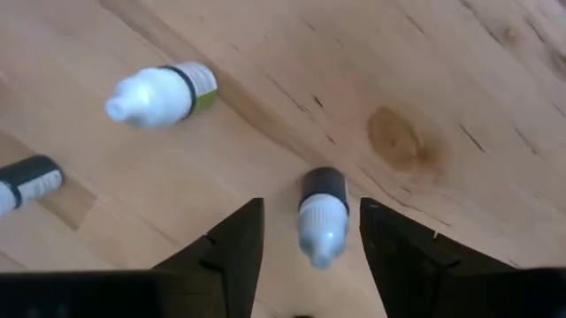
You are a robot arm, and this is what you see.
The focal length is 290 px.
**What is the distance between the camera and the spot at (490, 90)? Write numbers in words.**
One hundred two millimetres

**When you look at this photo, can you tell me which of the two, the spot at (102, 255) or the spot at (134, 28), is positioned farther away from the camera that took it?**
The spot at (102, 255)

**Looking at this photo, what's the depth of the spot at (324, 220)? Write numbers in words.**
Ninety millimetres

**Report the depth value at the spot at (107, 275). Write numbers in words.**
Thirty-five millimetres

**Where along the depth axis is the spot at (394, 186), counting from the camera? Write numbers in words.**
One hundred twenty-one millimetres

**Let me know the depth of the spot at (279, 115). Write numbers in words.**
One hundred seventeen millimetres

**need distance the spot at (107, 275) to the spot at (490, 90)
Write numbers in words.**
One hundred twenty-three millimetres

